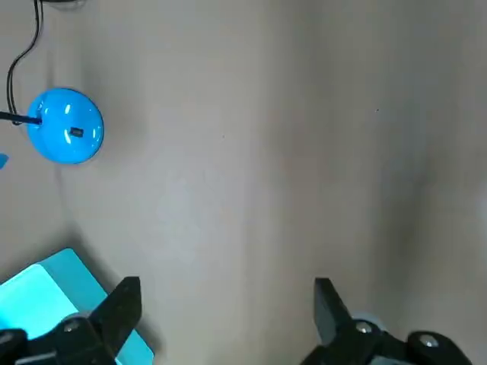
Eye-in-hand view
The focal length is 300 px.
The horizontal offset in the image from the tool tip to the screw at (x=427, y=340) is 0.065 m to the right.
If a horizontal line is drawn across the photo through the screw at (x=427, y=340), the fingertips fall above it.
